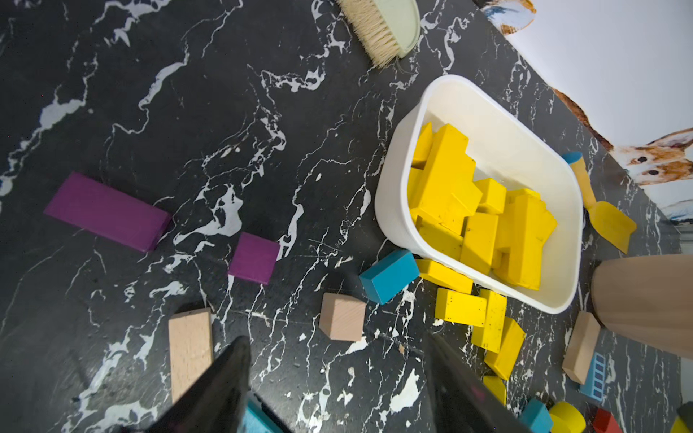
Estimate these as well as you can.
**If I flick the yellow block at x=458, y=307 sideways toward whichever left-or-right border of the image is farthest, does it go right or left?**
left

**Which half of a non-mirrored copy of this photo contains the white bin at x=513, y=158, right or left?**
right

